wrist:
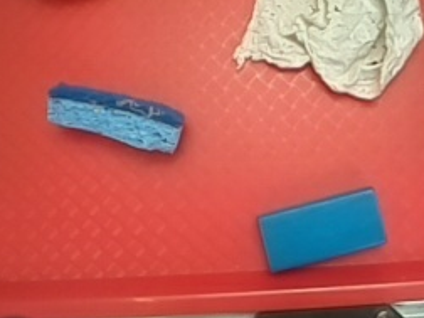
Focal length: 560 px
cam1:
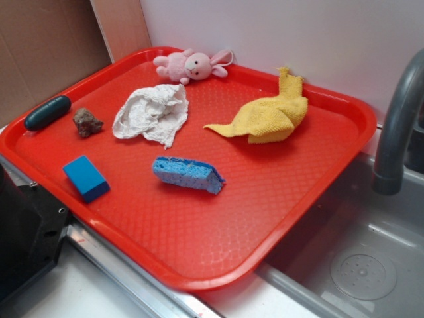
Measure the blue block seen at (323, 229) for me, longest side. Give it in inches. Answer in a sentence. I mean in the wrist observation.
It's about 2.3 inches long.
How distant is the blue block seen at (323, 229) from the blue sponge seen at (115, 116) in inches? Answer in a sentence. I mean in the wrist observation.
My estimate is 4.5 inches.
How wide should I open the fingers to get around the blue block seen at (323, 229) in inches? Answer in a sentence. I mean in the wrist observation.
It measures about 1.1 inches.
